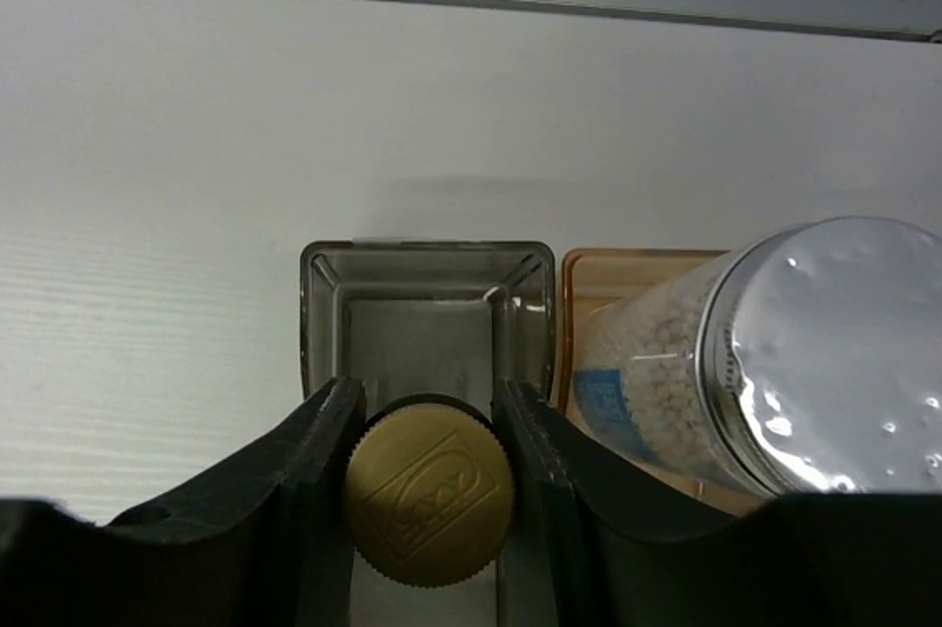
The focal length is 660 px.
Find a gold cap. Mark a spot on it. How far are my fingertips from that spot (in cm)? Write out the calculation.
Where the fingertips would meet: at (427, 394), depth ≈ 14.9 cm
Gold cap: at (429, 489), depth ≈ 9.9 cm
Ahead = object depth − fingertip depth = 9.9 − 14.9 = -5.0 cm
Right of the fingertips ≈ 0.0 cm
Down from the fingertips ≈ 0.7 cm
Distance = √(ahead² + right² + down²) = √((-5.0)² + 0.0² + 0.7²) = 5.0 cm
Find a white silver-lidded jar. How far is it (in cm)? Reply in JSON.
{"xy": [834, 347], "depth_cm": 11.8}
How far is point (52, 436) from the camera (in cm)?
25.6
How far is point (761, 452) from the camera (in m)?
0.12
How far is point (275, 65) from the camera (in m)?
0.28
